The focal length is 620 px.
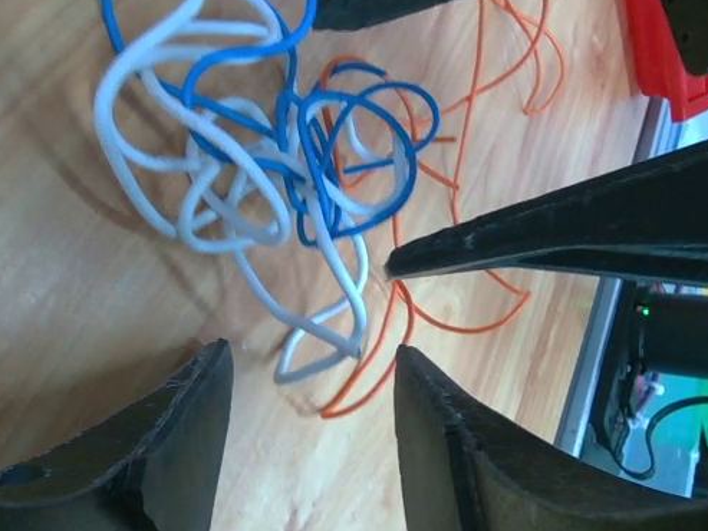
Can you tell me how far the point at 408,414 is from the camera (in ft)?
0.412

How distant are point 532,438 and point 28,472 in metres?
0.069

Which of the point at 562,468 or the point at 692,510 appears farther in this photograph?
the point at 562,468

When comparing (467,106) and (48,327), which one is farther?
(467,106)

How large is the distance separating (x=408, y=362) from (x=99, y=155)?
76mm

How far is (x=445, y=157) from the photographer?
0.805ft

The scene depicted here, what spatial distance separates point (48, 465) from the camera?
75 millimetres

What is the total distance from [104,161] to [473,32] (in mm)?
183

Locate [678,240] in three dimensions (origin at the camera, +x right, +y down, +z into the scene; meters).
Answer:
(0.050, -0.004, 0.099)

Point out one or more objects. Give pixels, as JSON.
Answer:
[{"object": "cables", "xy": [256, 151]}]

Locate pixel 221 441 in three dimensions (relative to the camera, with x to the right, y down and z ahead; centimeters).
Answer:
(-2.9, 3.8, 13.3)

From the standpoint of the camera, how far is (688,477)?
33.35 inches

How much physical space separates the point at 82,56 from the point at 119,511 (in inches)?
3.56

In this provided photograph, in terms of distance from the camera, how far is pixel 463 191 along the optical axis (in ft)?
0.848

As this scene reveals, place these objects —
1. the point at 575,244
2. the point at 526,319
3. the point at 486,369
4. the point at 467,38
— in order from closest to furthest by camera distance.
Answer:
1. the point at 575,244
2. the point at 467,38
3. the point at 486,369
4. the point at 526,319

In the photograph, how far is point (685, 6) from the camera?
0.467 ft

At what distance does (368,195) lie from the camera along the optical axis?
7.91 inches

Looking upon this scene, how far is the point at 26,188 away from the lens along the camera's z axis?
0.111 metres
